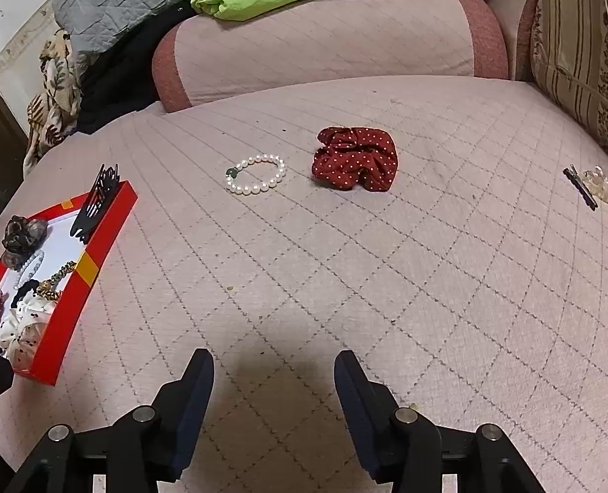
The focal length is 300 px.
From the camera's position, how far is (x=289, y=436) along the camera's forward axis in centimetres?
14.2

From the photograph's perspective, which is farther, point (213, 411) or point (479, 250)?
point (479, 250)

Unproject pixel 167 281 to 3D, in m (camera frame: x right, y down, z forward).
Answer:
(-0.116, 0.029, 0.238)

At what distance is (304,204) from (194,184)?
0.146 m

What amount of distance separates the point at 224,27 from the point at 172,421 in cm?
67.7

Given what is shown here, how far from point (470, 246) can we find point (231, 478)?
8.94 inches

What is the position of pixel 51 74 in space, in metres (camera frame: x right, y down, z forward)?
(-0.718, -0.550, 0.546)

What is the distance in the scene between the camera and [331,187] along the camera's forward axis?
0.284 metres

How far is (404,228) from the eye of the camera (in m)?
0.234

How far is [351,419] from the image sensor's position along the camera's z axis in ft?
0.281

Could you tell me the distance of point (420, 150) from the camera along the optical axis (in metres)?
0.300

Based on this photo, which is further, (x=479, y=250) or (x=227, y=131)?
(x=227, y=131)

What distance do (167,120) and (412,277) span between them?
56.5 centimetres

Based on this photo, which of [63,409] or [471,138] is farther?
[471,138]

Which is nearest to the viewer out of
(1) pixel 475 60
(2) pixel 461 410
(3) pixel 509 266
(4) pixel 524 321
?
(2) pixel 461 410

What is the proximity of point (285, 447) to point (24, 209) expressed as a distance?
2.426 feet

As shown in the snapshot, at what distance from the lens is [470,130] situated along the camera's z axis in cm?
31.4

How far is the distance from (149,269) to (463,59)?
65.2cm

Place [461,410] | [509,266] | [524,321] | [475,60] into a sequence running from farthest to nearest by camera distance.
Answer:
[475,60], [509,266], [524,321], [461,410]

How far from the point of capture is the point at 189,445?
0.224ft

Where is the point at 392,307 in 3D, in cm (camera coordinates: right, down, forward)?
(5.9, 3.9, 18.8)

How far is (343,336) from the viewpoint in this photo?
0.181m

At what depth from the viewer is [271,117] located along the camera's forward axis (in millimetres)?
415
